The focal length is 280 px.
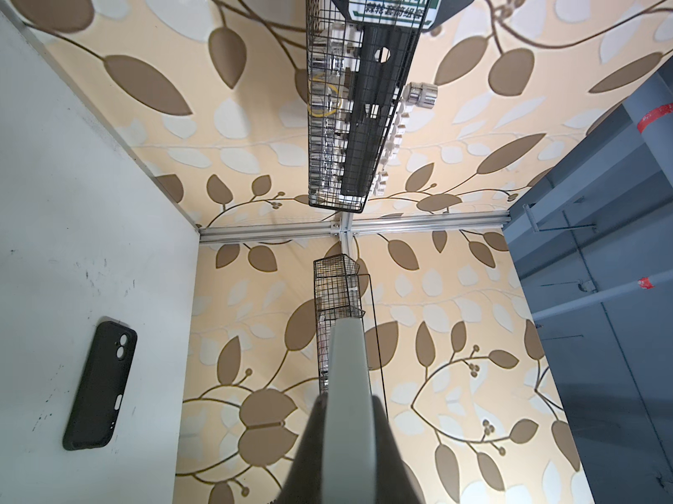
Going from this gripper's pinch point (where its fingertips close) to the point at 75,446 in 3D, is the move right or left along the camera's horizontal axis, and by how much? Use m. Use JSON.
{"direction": "left", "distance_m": 0.322}

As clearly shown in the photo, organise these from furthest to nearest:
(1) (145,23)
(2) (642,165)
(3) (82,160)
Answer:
(2) (642,165) → (3) (82,160) → (1) (145,23)

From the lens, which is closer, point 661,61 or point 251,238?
point 661,61

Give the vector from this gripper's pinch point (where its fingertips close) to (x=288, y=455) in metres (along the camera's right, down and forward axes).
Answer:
(-0.114, 0.394, 0.567)

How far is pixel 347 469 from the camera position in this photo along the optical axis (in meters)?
0.061

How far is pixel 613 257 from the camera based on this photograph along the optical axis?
2.408m

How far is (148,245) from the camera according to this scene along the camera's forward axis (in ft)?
1.794

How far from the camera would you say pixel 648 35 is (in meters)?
0.423

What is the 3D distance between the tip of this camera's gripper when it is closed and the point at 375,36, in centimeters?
27.5

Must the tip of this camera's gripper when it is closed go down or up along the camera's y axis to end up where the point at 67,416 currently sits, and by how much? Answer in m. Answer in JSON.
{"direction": "down", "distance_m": 0.137}

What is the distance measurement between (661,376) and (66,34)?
3.558 meters

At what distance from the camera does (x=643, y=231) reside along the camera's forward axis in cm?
218.5

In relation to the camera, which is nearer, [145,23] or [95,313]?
[145,23]

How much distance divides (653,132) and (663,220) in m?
1.182

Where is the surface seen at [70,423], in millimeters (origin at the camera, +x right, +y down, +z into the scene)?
(-326, 198, 359)

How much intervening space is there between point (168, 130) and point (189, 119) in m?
0.050

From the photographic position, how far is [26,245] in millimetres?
325

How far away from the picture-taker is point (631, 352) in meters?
2.270

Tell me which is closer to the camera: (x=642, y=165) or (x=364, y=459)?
(x=364, y=459)

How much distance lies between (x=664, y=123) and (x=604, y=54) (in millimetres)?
1535

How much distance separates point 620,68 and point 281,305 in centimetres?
84.8

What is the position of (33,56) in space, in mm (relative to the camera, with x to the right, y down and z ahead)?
(-358, -217, 349)

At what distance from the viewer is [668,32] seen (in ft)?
1.376

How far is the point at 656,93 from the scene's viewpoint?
4.548 feet

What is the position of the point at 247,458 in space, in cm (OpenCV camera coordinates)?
(-20.3, 44.6, 65.7)

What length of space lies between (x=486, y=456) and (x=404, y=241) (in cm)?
55.6

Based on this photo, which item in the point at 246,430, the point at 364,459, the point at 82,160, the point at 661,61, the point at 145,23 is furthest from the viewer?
the point at 246,430
